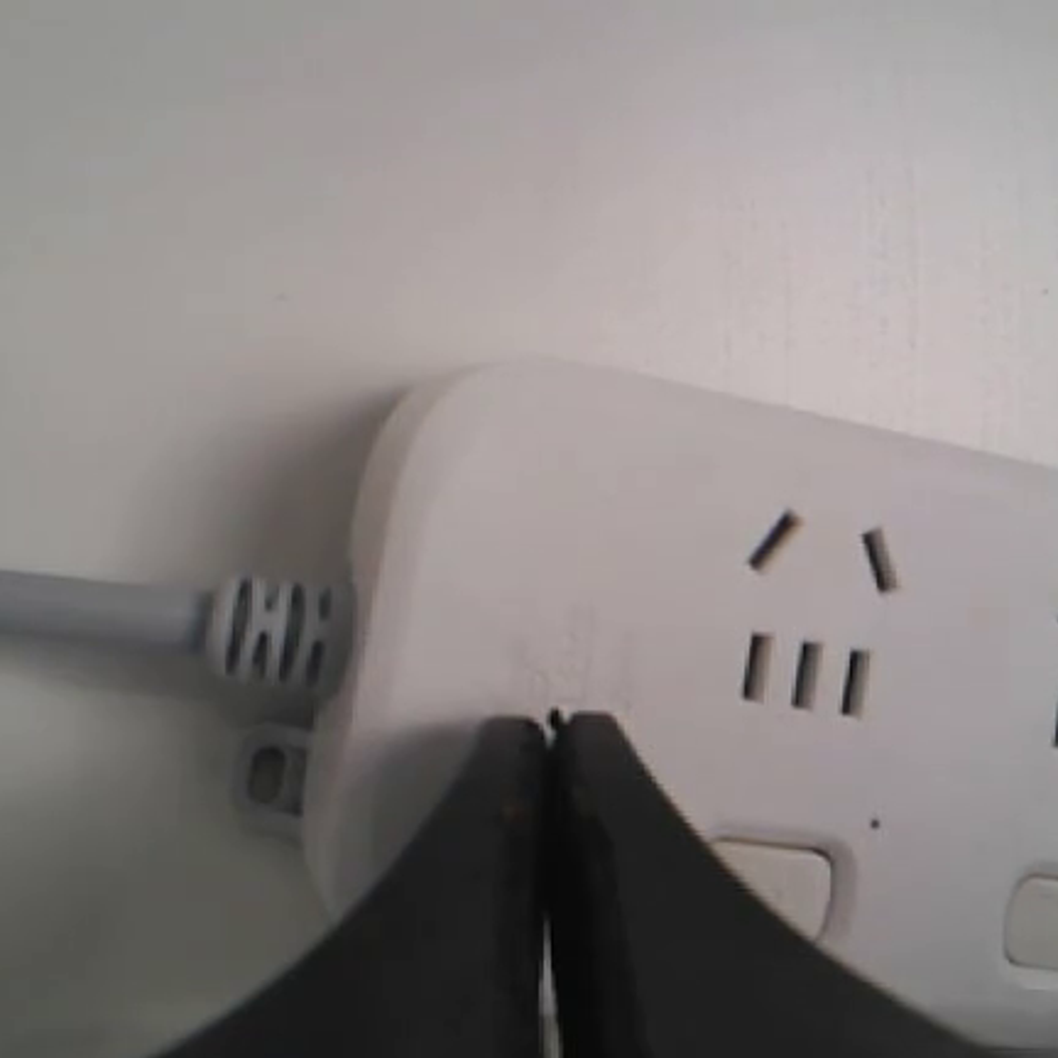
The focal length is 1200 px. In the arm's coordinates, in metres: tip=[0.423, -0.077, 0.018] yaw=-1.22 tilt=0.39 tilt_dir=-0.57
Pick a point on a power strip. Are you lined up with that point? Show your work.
Power strip: pixel (988, 709)
Where the gripper would land: (457, 747)
Offset right in the picture ~ 0.056 m
Offset up in the picture ~ 0.009 m
Picture right, in the arm's axes = (cos(yaw), sin(yaw)) = (cos(-1.22), sin(-1.22)) = (0.344, -0.939)
Picture up, in the arm's axes = (-sin(yaw), cos(yaw)) = (0.939, 0.344)
Move = offset right * picture right + offset up * picture up = 0.056 * (0.344, -0.939) + 0.009 * (0.939, 0.344) = (0.028, -0.049) m
New position = tip + move = (0.423, -0.077) + (0.028, -0.049) = (0.451, -0.126) m
Length of the move = sqrt(0.028**2 + (-0.049)**2) = 0.056 m
Lined up (within 0.02 m)? 0.056 >= 0.02, so no
